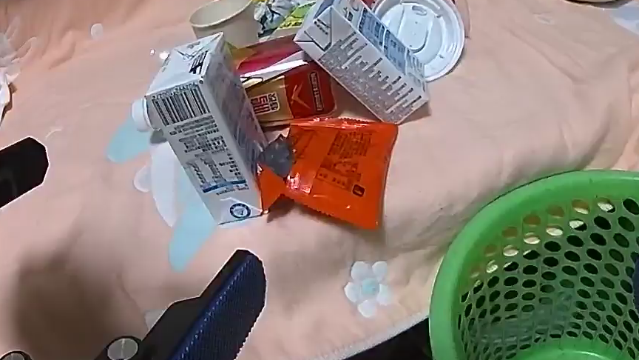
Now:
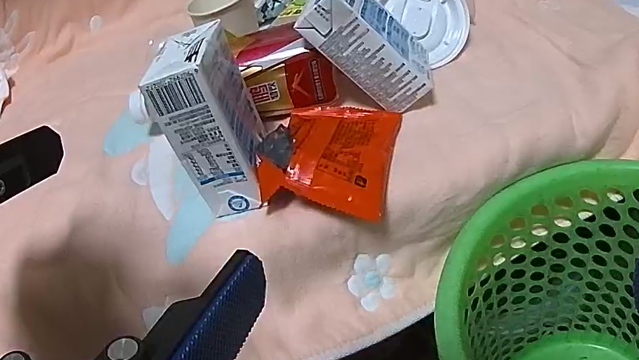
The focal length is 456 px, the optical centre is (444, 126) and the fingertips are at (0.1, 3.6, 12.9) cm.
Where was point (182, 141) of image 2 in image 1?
[186, 149]
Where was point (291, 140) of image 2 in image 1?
[290, 150]
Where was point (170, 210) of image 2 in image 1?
[173, 217]
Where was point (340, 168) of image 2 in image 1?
[339, 178]
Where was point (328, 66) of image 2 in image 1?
[326, 78]
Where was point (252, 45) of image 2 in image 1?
[253, 57]
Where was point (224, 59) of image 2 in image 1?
[227, 71]
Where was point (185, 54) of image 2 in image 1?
[190, 65]
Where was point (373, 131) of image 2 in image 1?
[370, 142]
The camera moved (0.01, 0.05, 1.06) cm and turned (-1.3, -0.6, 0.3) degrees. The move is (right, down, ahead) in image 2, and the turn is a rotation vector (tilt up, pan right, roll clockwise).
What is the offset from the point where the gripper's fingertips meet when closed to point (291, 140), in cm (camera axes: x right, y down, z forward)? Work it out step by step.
Match in image 1: (290, 150)
Lens distortion: small
With the camera's turn undone = (290, 150) rotated by (1.3, 0.6, -0.3) degrees = (296, 140)
Disparity in x = 296 - 291 = 5 px, too small to triangulate
Estimated depth ≈ 27.5 cm
Right of the camera ≈ -9.6 cm
Down from the camera ≈ 0.9 cm
Offset = (right, down, depth) - fingertips = (-9.6, 0.9, 27.5) - (0.1, 3.6, 12.9) = (-9.7, -2.7, 14.6) cm
Between the fingers? no
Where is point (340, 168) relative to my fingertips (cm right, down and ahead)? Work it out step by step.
Match in image 1: (339, 178)
Lens distortion: small
With the camera's turn undone = (339, 178) rotated by (1.3, 0.6, -0.3) degrees = (345, 168)
Disparity in x = 345 - 340 = 5 px, too small to triangulate
Estimated depth ≈ 27.1 cm
Right of the camera ≈ -6.3 cm
Down from the camera ≈ 2.6 cm
Offset = (right, down, depth) - fingertips = (-6.3, 2.6, 27.1) - (0.1, 3.6, 12.9) = (-6.4, -1.0, 14.2) cm
Between the fingers? no
